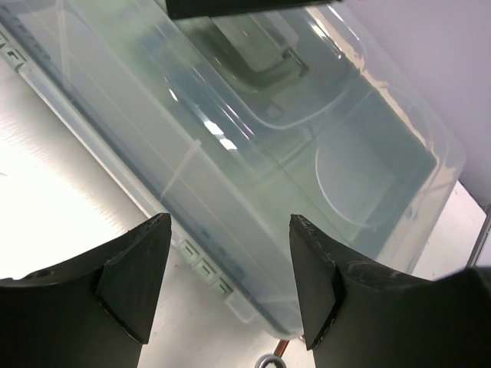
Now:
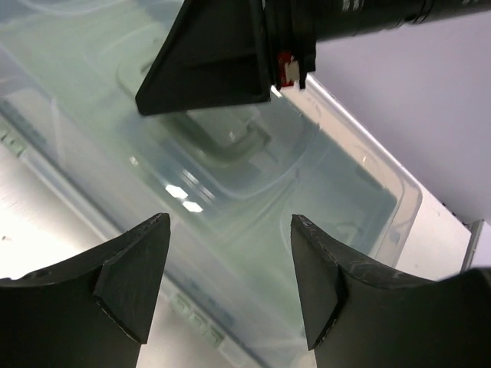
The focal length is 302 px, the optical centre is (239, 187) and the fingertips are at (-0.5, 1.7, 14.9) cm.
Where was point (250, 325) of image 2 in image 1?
[265, 279]
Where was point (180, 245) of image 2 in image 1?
[195, 185]
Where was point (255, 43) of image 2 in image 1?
out of view
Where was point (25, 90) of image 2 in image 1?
out of view
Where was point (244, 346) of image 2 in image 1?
[254, 301]
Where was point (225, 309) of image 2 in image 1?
[237, 260]
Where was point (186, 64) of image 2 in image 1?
out of view
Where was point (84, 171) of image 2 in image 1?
[91, 93]
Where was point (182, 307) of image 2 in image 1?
[189, 255]
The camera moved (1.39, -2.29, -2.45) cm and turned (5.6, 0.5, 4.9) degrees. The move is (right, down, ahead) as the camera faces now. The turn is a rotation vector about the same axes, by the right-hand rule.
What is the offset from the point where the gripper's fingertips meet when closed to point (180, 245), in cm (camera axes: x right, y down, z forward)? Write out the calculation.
In image 1: (195, 185)
Lens distortion: small
With the camera's turn undone = (195, 185) rotated by (-5.6, -0.5, -4.9) degrees = (193, 218)
Shift in y = 218 - 245 = -27 px
Pixels from centre = 218 - 187 = 31 px
Depth = (focal length * move down - pixels from centre * move ahead) / shift = (302 * (-2.29) - 31 * (-2.45)) / (-27) = (-691.58 - (-75.95)) / (-27) = -615.63 / (-27) = 22.8 cm
Right of the camera = (x - centre x) * depth / focal length = (180 - 239) * 22.8 / 302 = -4.5 cm
Down from the camera = (y - centre y) * depth / focal length = (245 - 187) * 22.8 / 302 = 4.4 cm
From the fingertips = (right, down, depth) - fingertips = (-4.5, 4.4, 22.8) - (-0.5, 1.7, 14.9) = (-4.0, 2.7, 7.9) cm
Between the fingers? no
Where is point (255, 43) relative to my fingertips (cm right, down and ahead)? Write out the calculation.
In image 1: out of view, so can't triangulate
Depth ≈ 13.2 cm
Right of the camera = (x - centre x) * depth / focal length = (255 - 239) * 13.2 / 302 = 0.7 cm
Down from the camera = (y - centre y) * depth / focal length = (43 - 187) * 13.2 / 302 = -6.3 cm
From the fingertips = (right, down, depth) - fingertips = (0.7, -6.3, 13.2) - (-0.5, 1.7, 14.9) = (1.2, -8.0, -1.7) cm
Between the fingers? no
